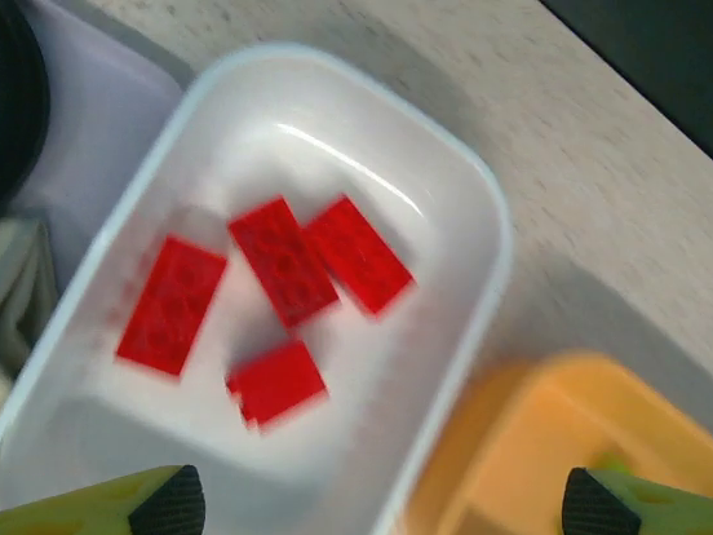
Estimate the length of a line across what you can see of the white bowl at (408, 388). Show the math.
Real size ~ 16.5 cm
Edges: (90, 249), (437, 433)
Size in pixels = sqrt((437 - 90)**2 + (433 - 249)**2) = 393 px
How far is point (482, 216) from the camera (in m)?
0.26
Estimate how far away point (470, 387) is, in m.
0.31
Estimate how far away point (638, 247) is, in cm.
35.2
